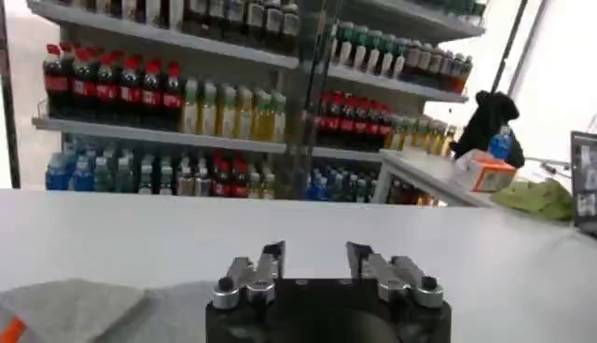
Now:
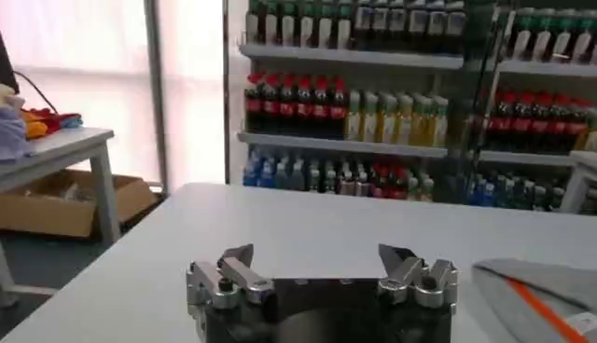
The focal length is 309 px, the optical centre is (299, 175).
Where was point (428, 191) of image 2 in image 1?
[271, 186]
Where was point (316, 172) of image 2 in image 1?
[149, 168]
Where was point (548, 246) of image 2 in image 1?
[336, 237]
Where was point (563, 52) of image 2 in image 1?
[375, 66]
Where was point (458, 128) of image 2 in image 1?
[295, 125]
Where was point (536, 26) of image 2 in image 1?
[356, 40]
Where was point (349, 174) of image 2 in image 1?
[187, 170]
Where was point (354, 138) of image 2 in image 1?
[191, 130]
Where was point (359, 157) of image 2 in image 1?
[199, 151]
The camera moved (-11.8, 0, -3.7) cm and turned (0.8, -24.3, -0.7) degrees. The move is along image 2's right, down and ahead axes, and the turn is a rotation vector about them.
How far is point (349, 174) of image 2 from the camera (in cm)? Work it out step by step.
Same point in image 1: (187, 170)
Lens distortion: small
Without the rotation = (187, 170) rotated by (-0.8, 24.3, 0.7) degrees = (323, 174)
Shift in x = 323 - 349 = -26 px
Pixels from centre = 323 - 299 = 24 px
Depth = (focal length * move right - pixels from centre * move ahead) / shift = (309 * (-11.8) - 24 * (-3.7)) / (-26) = (-3646.2 - (-88.8)) / (-26) = -3557.4 / (-26) = 136.8 cm
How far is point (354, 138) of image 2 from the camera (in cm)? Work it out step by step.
Same point in image 1: (191, 130)
Lens distortion: small
Without the rotation = (191, 130) rotated by (-0.8, 24.3, 0.7) degrees = (327, 136)
Shift in x = 327 - 354 = -27 px
Pixels from centre = 327 - 299 = 28 px
Depth = (focal length * move right - pixels from centre * move ahead) / shift = (309 * (-11.8) - 28 * (-3.7)) / (-27) = (-3646.2 - (-103.6)) / (-27) = -3542.6 / (-27) = 131.2 cm
